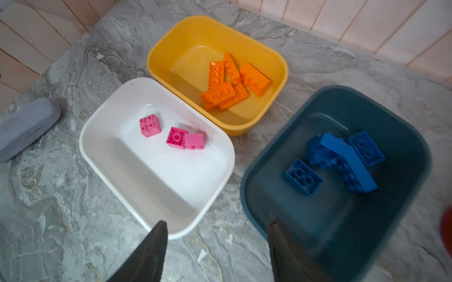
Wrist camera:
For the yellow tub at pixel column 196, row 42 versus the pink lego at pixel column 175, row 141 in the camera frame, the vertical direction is up.
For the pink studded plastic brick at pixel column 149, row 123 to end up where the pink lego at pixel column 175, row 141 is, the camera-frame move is 4.9 cm right, 3.1 cm down and 0.7 cm back.
